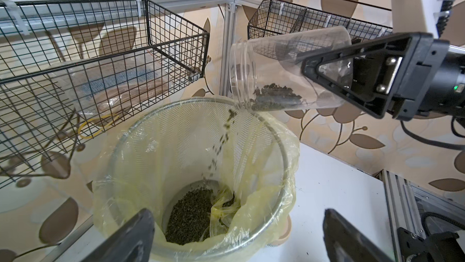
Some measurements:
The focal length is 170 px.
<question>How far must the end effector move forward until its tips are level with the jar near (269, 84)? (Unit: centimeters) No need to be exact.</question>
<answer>13 cm</answer>
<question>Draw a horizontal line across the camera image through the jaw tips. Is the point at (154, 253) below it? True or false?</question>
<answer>true</answer>
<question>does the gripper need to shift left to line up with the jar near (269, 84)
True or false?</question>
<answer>false</answer>
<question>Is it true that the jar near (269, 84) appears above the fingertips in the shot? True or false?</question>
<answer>true</answer>
